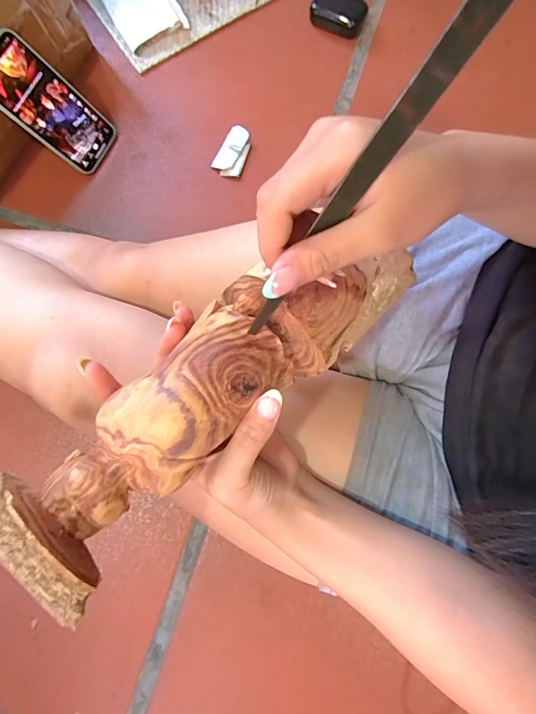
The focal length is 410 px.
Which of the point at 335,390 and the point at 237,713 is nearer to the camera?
the point at 335,390

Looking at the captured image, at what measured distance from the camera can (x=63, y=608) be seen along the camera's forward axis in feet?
0.70

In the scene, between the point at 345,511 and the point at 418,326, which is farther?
the point at 418,326

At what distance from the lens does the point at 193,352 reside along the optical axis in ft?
0.78

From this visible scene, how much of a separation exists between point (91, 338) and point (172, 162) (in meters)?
0.32

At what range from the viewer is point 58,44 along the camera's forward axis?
19.49 inches

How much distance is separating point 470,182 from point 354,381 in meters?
0.21

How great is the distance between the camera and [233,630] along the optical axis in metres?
0.46

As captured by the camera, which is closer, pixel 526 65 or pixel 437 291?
pixel 437 291

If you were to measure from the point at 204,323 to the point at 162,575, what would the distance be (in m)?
0.35

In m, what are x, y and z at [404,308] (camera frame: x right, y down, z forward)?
(0.117, -0.043, 0.350)

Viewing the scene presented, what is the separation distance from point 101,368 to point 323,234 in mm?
155

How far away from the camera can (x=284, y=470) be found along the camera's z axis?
11.46 inches

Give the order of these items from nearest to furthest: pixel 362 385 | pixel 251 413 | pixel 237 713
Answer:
pixel 251 413, pixel 362 385, pixel 237 713

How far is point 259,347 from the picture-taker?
0.826 ft

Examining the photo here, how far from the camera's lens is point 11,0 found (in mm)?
413

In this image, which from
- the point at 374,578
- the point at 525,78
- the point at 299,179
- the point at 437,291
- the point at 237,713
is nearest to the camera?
the point at 299,179

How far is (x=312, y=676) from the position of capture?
1.518ft

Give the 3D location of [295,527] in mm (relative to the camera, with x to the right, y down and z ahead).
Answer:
(17, 110, 282)

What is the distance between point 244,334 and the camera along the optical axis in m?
0.25

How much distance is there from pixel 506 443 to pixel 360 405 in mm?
107

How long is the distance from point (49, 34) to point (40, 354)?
1.482ft

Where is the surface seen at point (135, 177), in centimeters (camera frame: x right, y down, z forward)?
(-18.0, -24.4, 52.9)
